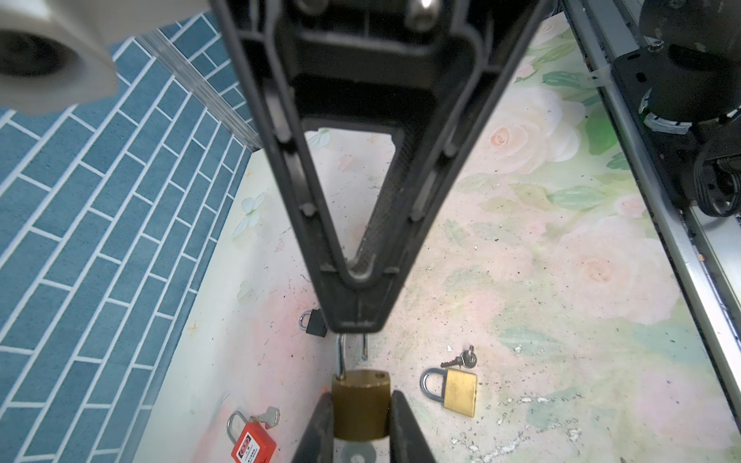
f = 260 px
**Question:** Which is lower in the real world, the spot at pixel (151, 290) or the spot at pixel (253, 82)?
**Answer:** The spot at pixel (151, 290)

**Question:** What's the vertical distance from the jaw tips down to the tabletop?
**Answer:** 20.3 cm

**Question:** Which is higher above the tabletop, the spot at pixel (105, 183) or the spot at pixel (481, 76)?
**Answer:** The spot at pixel (481, 76)

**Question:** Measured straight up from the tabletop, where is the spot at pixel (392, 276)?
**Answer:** 23.9 cm

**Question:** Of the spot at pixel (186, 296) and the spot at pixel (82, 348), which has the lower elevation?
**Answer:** The spot at pixel (186, 296)

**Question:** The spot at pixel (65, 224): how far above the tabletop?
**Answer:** 22.3 cm

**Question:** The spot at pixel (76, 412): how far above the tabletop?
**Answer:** 9.3 cm

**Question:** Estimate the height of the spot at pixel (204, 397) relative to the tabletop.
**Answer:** 0.0 cm

